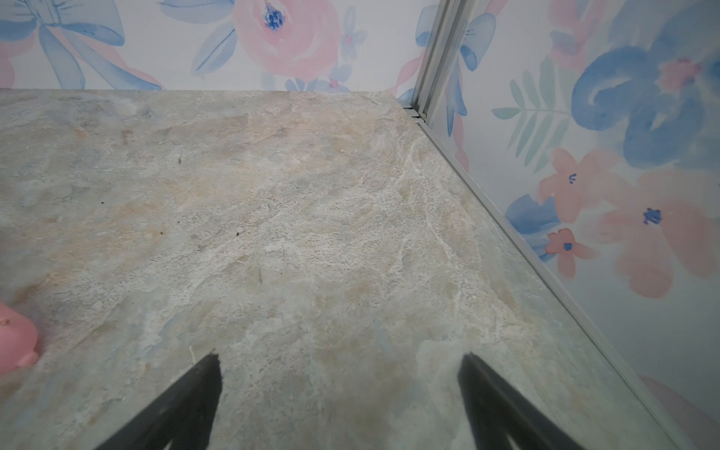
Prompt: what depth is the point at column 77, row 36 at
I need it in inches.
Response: It's roughly 11.8 inches from the lens.

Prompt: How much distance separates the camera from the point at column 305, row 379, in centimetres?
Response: I'd estimate 15.1 centimetres.

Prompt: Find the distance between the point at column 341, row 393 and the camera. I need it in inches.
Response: Roughly 5.8 inches from the viewpoint.

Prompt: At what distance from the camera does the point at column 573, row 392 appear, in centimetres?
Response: Maybe 16.3 centimetres.

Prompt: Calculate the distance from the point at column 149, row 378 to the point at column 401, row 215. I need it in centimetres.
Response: Looks like 21.5 centimetres.

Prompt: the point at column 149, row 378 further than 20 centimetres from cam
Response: no

